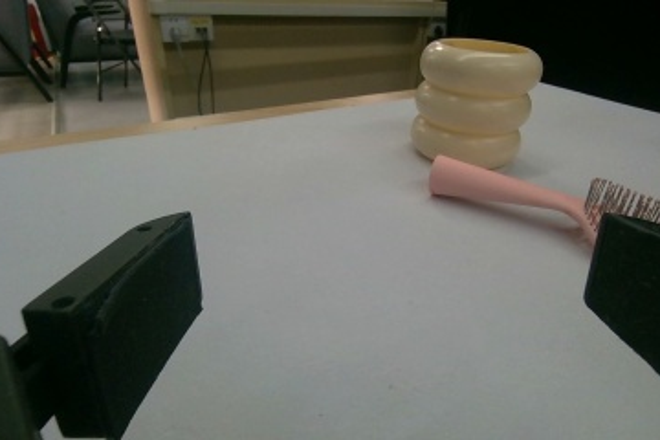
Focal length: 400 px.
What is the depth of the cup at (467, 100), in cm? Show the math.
True span ≈ 9.8 cm
Endpoints: (416, 92), (530, 111)
Span in the image = √((530 - 416)² + (111 - 92)²) = 116 px
Depth = focal length · true span / span in the image = 400 · 9.8 / 116 = 33.8 cm
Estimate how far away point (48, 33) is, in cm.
282.5
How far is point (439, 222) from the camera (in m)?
0.28
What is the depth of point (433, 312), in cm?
20.5
